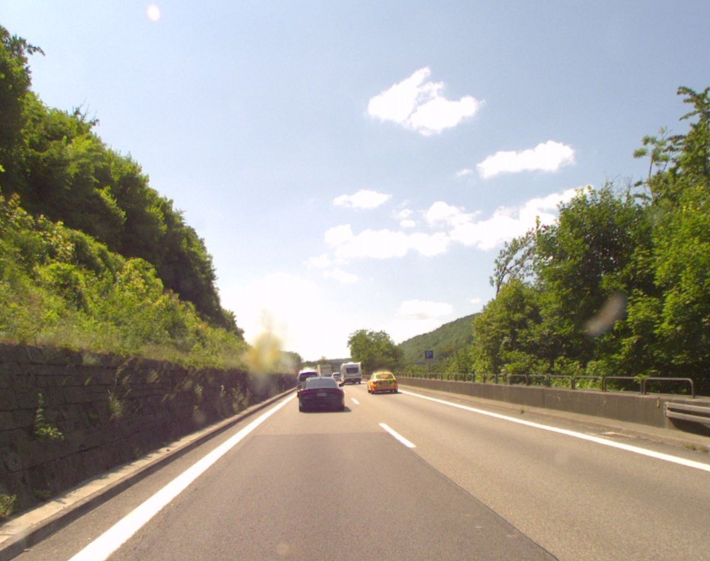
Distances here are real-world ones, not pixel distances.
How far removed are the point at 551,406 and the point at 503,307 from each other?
18.2 m

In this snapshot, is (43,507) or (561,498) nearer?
(43,507)

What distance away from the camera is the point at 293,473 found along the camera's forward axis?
29.4 feet

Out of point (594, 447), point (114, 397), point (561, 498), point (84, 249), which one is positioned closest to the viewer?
point (561, 498)

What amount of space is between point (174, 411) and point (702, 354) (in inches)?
663

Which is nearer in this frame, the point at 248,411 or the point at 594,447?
the point at 594,447

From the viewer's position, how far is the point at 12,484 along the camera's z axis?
591 cm

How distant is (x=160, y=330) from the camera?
2312 centimetres

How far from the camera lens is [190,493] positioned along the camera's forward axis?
7507mm

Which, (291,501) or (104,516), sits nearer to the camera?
(104,516)

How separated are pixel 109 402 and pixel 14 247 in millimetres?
5796

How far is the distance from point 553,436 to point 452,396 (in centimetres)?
1820

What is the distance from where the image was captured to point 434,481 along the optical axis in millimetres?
8297

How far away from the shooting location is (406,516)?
6.04 meters

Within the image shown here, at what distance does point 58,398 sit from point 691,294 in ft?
62.4

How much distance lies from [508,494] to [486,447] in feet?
15.7

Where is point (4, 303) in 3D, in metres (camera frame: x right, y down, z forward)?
(-6.84, 0.42, 11.21)

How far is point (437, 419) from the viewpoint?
63.8ft

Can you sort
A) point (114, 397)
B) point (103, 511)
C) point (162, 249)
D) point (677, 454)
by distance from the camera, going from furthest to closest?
1. point (162, 249)
2. point (677, 454)
3. point (114, 397)
4. point (103, 511)

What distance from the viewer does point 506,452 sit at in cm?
1137

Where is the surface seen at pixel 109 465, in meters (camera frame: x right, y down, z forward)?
(-3.76, 2.77, 8.65)

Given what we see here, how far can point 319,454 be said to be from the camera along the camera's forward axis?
11.2 m

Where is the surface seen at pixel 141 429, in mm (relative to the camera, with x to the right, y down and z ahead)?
(-4049, 2758, 10830)
